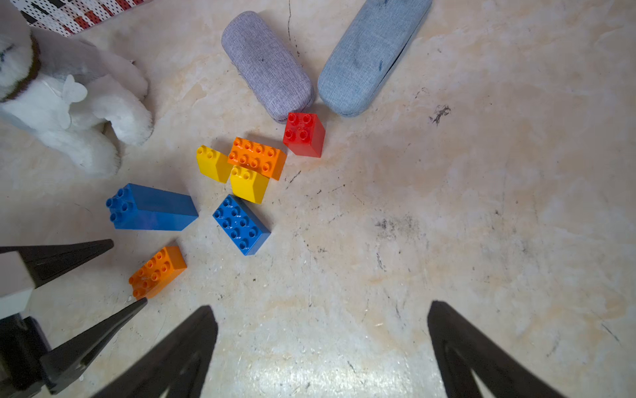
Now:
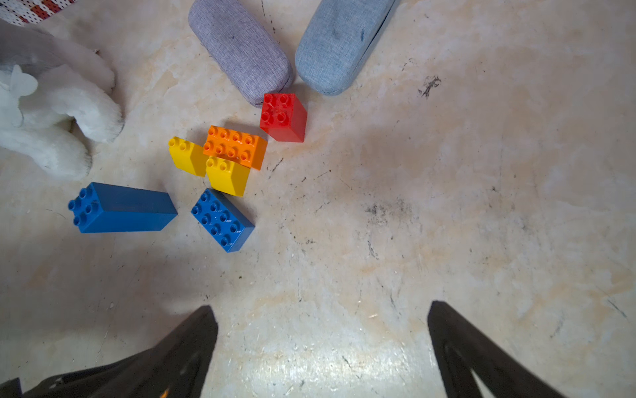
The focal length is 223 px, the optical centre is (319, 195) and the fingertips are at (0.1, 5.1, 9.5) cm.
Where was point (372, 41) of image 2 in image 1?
[389, 70]
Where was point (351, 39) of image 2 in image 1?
[370, 68]
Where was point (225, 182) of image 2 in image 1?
[246, 189]
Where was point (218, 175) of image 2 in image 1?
[240, 183]
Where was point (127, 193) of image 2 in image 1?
[155, 194]
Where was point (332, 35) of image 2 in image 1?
[353, 64]
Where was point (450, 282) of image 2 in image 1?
[453, 297]
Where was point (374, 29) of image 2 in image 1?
[391, 60]
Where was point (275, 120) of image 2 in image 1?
[297, 137]
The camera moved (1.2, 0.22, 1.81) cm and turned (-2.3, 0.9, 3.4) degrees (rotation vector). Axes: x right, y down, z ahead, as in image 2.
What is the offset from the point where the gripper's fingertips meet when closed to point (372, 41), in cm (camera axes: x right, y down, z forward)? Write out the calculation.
Match in image 1: (389, 70)
Lens distortion: small, but non-square pixels can throw off triangulation
Estimated depth ≈ 22.3 cm
Right of the camera ≈ 5.3 cm
Down from the camera ≈ -14.4 cm
From the fingertips = (right, down, depth) − fingertips = (5.3, -14.4, 22.3) − (0.1, 5.1, 9.5) = (5.2, -19.5, 12.8) cm
Would the fingertips close on that exact spot? no
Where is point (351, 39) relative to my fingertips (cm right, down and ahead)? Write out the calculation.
Match in image 1: (370, 68)
Lens distortion: small
With the camera's turn undone = (370, 68) rotated by (2.3, -0.9, -3.4) degrees = (359, 54)
Parallax in y = 54 − 39 = 15 px
Pixels from centre = 54 − 195 = -141 px
Depth = (focal length × move down − pixels from centre × move ahead) / parallax = (223 × 0.22 − (-141) × 1.81) / 15 = (49.06 − (-255.21)) / 15 = 304.27 / 15 = 20.3 cm
Right of the camera ≈ 2.9 cm
Down from the camera ≈ -13.3 cm
From the fingertips = (right, down, depth) − fingertips = (2.9, -13.3, 20.3) − (0.1, 5.1, 9.5) = (2.8, -18.4, 10.8) cm
Would the fingertips close on that exact spot? no
